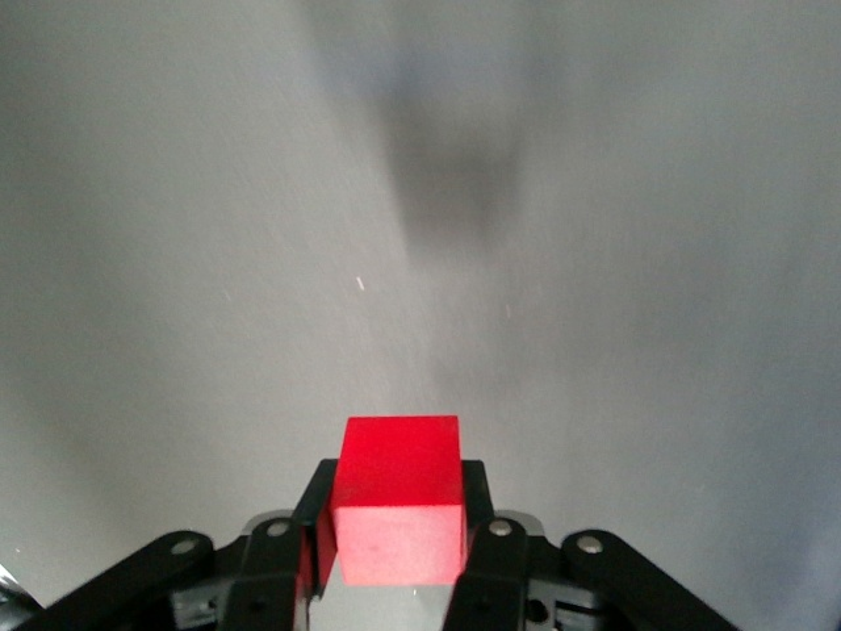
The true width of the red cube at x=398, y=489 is 1.3 inches.
